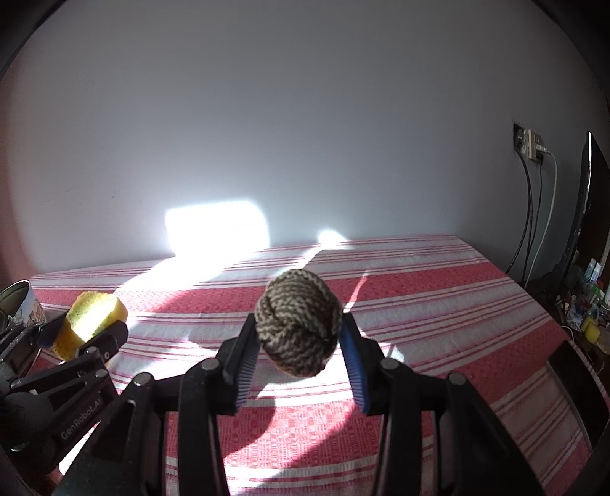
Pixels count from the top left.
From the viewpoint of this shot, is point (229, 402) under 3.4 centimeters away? No
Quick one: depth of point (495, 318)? 20.1 centimeters
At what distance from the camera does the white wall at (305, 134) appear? 33.3 centimeters
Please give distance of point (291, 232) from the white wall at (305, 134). 17.3 centimeters
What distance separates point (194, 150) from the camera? 32.6 centimeters
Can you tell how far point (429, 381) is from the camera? 6.9 centimeters
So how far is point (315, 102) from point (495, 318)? 39.7 centimeters
